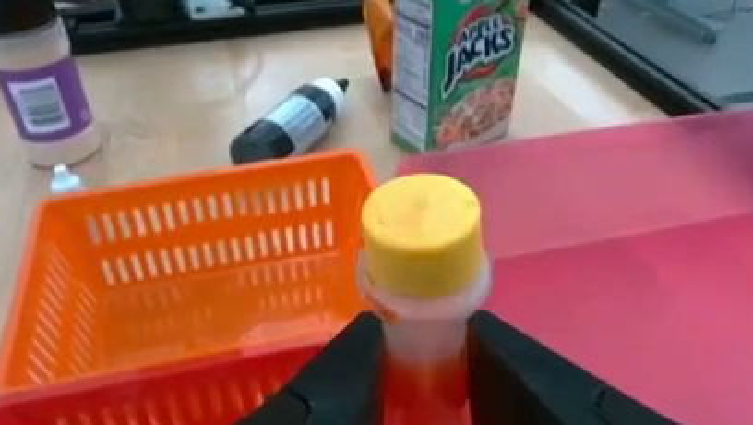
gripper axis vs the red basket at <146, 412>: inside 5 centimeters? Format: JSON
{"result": false}

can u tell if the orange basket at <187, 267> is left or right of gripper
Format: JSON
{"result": "left"}

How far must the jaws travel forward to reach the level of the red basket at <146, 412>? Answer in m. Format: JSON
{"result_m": 0.073}

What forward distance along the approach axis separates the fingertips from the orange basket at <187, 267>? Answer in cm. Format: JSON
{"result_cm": 18.2}

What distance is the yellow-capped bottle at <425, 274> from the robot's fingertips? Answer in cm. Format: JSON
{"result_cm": 2.5}

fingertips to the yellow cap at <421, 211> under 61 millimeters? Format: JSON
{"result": true}

